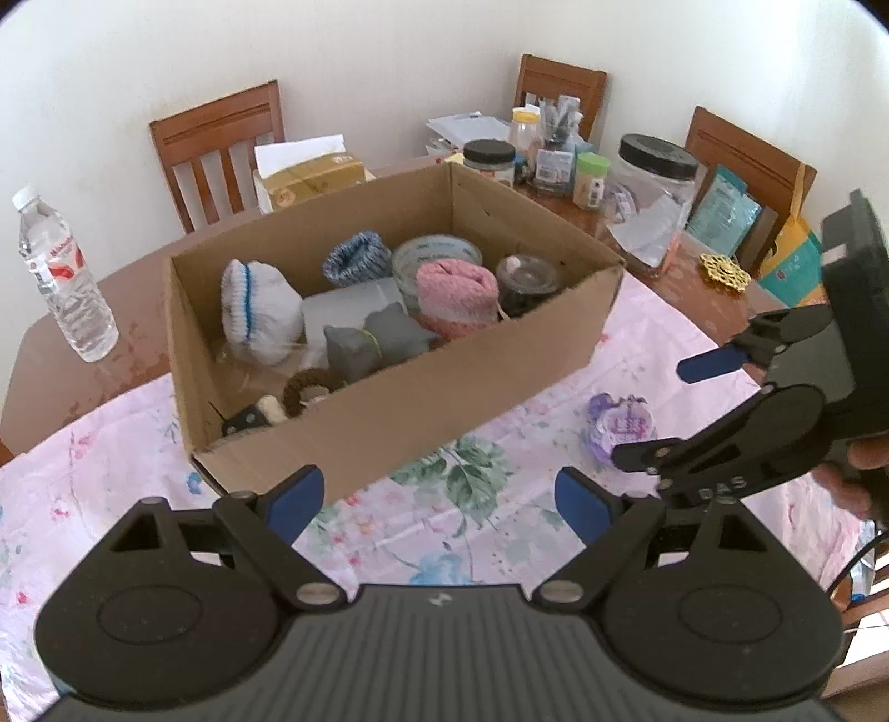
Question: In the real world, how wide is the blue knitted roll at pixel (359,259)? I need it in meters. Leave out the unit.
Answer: 0.039

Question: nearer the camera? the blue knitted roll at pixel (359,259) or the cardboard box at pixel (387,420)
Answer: cardboard box

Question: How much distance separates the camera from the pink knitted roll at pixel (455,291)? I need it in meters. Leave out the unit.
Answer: 0.292

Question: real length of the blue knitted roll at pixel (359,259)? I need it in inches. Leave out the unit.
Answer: 2.4

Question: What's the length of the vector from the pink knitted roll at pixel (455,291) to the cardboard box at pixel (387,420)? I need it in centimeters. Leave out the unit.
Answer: 11.5

